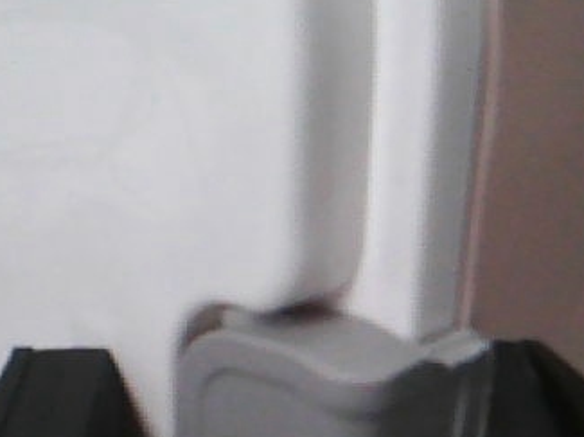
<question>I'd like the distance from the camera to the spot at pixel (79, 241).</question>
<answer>approximately 11.2 cm</answer>
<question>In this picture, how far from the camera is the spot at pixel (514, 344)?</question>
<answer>approximately 9.7 cm</answer>
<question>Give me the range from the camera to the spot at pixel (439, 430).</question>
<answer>approximately 9.0 cm</answer>
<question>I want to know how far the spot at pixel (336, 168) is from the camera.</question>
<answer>approximately 8.4 cm</answer>
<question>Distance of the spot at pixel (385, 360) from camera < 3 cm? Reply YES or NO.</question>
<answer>NO</answer>
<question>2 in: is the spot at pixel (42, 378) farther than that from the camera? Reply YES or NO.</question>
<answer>YES</answer>
